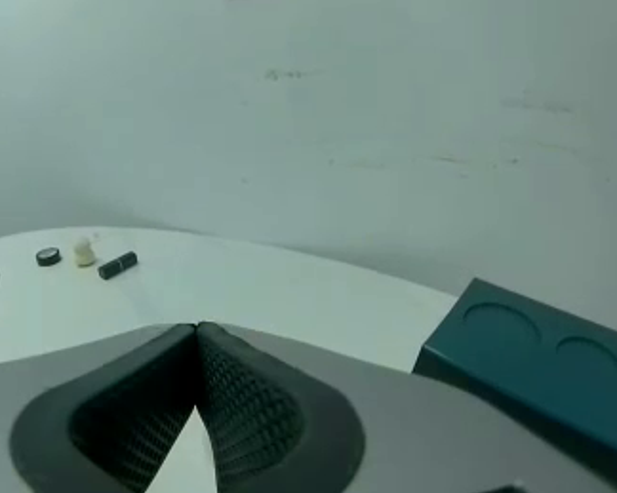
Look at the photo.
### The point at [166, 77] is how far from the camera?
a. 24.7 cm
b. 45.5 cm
b.

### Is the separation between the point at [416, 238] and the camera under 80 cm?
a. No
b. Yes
b.

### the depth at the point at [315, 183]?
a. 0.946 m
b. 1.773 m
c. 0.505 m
c.

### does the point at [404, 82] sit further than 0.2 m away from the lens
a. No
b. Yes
b.

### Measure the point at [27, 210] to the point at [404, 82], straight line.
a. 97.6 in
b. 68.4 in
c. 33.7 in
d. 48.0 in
d.

